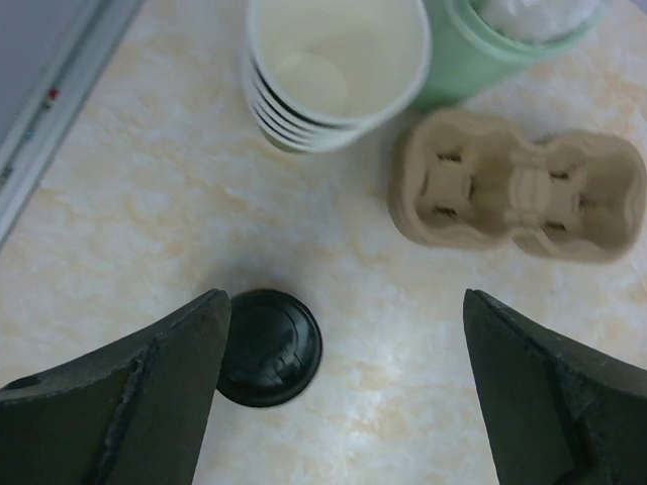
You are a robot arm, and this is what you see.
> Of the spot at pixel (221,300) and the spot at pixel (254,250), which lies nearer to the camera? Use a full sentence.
Of the spot at pixel (221,300) and the spot at pixel (254,250), the shallower in depth is the spot at pixel (221,300).
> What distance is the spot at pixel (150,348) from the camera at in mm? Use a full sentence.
From where the picture was taken, the spot at pixel (150,348) is about 93 mm away.
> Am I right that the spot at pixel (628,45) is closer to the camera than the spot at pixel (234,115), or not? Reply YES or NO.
NO
